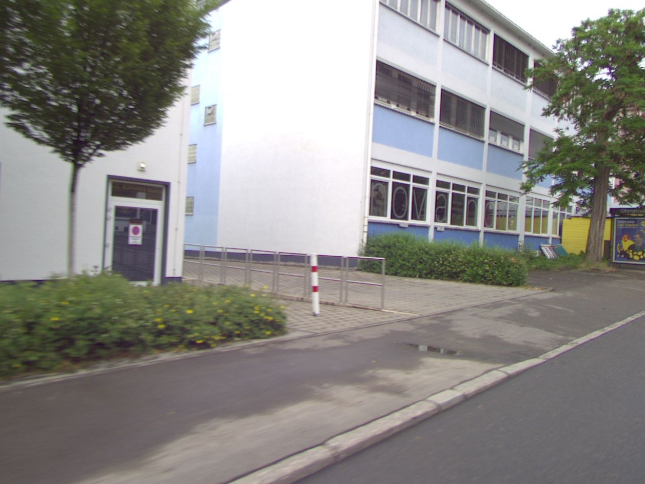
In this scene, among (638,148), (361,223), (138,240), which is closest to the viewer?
(138,240)

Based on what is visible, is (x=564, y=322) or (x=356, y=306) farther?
(x=356, y=306)

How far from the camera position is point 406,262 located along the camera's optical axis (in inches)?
610

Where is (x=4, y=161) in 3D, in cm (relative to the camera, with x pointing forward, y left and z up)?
(1003, 659, 159)

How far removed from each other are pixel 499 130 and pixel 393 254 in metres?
11.2

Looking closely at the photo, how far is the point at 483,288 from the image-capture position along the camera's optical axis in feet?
40.3

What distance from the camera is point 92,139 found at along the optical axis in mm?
7059

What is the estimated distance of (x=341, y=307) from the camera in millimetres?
9428

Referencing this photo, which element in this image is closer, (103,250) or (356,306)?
(356,306)

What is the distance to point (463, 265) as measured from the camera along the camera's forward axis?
47.3ft

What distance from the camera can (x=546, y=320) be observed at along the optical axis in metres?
8.63

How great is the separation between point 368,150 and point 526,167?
40.4ft

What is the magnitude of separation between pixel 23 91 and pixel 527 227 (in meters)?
29.7

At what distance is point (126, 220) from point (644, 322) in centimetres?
1088

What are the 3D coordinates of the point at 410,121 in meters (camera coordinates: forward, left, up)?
(18.46, -3.11, 4.14)

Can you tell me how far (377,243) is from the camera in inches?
643

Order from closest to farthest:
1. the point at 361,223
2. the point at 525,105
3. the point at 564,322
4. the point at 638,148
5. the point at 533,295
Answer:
the point at 564,322
the point at 533,295
the point at 361,223
the point at 638,148
the point at 525,105

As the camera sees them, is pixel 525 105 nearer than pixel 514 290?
No

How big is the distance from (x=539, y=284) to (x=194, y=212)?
15.6 metres

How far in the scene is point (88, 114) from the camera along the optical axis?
7.34 m

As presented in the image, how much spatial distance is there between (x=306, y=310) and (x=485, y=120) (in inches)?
659

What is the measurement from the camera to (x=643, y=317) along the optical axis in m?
9.56

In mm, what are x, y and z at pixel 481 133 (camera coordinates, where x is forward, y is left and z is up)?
(22640, -6877, 4567)
